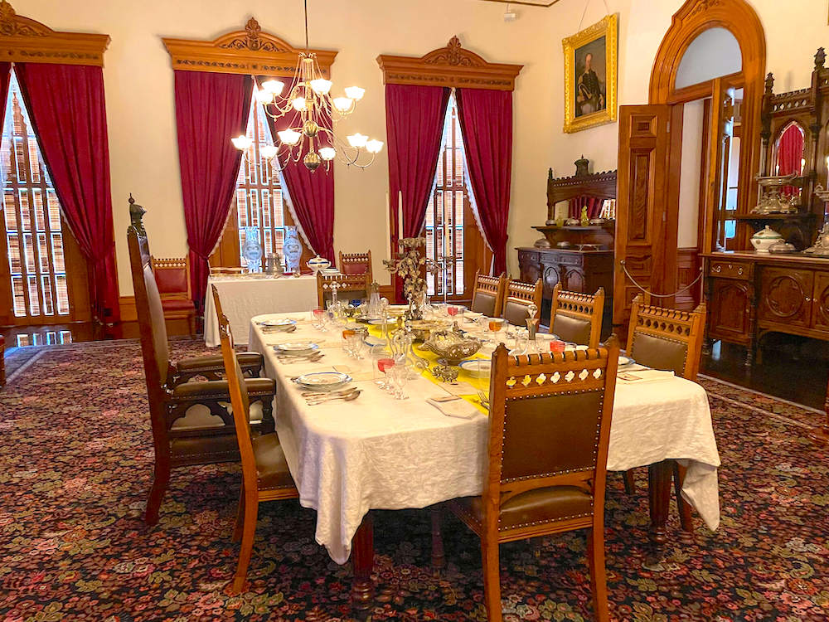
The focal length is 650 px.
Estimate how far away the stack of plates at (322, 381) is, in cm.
251.4
